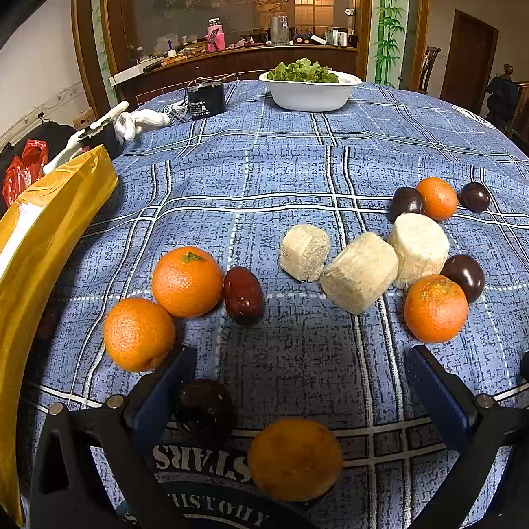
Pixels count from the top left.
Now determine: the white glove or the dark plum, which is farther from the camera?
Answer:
white glove
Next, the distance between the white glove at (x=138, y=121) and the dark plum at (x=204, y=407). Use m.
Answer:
0.374
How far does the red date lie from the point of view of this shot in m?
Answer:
0.115
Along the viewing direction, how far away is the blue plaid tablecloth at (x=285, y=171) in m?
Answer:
0.198
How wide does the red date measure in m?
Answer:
0.019
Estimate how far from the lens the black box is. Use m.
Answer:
0.279
